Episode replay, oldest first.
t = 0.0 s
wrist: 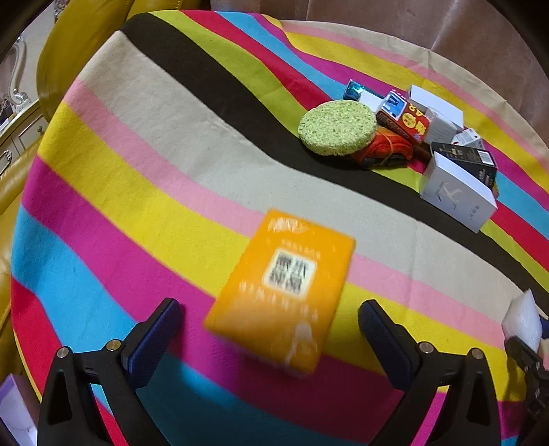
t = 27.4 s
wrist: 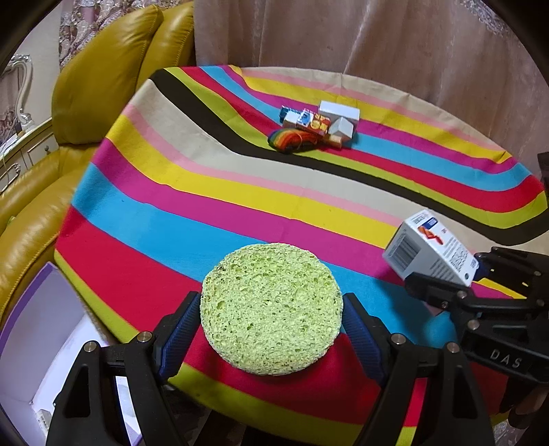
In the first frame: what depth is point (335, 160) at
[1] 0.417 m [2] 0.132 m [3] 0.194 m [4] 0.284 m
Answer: [3]
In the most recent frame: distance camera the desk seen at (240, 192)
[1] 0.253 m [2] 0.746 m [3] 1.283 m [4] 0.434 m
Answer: [1]
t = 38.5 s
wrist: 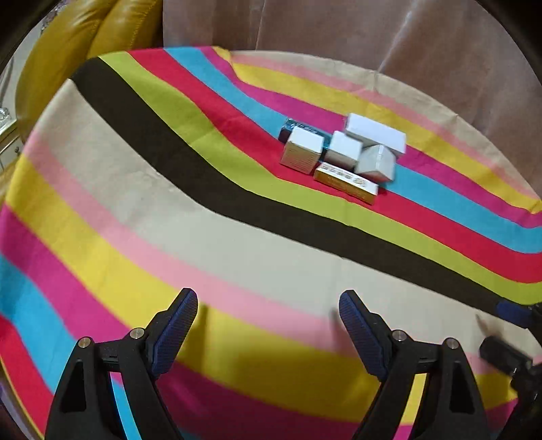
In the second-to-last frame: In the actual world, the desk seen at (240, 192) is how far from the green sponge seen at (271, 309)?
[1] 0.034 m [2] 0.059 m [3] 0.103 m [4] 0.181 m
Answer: [4]
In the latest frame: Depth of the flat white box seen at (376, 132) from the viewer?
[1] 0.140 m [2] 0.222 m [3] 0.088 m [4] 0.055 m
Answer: [2]
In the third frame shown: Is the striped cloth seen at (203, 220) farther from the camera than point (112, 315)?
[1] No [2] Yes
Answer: [2]
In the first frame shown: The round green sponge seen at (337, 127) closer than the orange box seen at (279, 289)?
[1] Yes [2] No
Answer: [2]
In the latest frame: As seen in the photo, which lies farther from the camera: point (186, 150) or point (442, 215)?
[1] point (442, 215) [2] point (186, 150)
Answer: [1]
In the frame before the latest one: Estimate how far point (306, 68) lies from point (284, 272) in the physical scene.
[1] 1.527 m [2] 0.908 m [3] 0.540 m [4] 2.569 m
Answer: [3]
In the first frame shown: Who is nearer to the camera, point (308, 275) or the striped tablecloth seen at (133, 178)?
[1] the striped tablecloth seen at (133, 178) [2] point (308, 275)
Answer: [2]
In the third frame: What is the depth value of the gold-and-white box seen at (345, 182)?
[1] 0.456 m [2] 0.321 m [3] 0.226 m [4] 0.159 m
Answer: [3]
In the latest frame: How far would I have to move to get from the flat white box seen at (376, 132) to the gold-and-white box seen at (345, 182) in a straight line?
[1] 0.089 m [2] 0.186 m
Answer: [1]
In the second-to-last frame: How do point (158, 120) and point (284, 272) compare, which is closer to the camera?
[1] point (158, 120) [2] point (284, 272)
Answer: [2]
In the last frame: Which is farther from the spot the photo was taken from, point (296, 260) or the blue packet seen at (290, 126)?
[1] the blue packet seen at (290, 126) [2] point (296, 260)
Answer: [1]
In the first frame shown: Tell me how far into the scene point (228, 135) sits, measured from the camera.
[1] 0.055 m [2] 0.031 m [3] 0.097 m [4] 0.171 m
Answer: [4]
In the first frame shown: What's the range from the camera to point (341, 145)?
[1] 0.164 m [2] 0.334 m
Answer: [1]
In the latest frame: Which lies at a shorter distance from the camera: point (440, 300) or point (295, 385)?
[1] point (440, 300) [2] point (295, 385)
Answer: [2]
